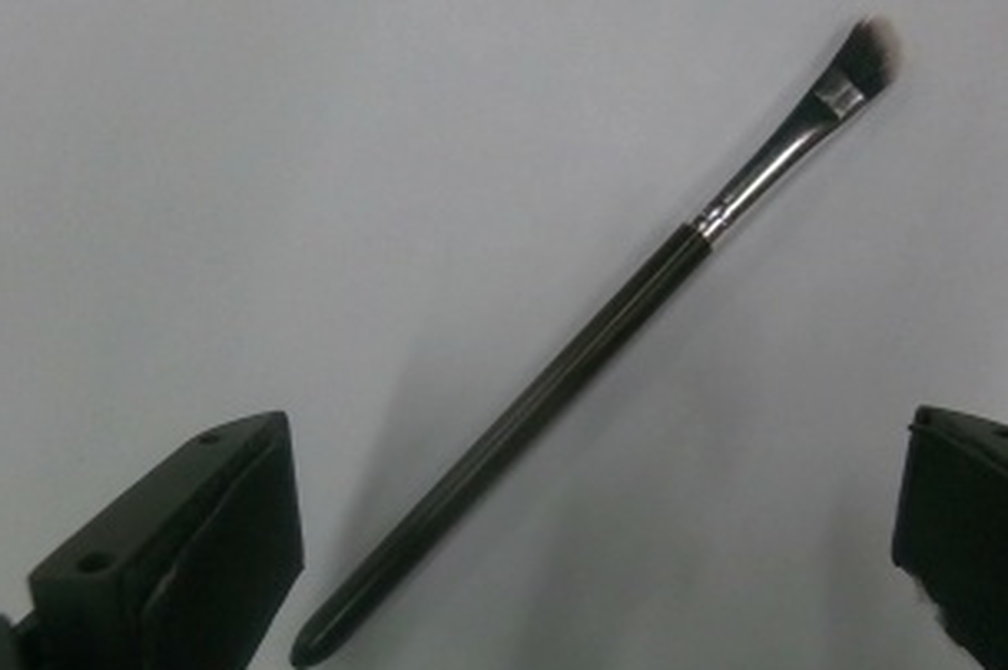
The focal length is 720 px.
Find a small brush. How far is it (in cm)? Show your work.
Position in the image: (588, 339)
Endpoints: (306, 668), (881, 43)
Apparent span = √((881 − 306)² + (668 − 43)²) = 849 px
True span ≈ 15.4 cm
Depth = focal length × true span ÷ apparent span = 720 × 15.4 ÷ 849 = 13.1 cm
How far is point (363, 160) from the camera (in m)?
0.133
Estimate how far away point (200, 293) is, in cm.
13.2
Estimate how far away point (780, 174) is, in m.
0.132
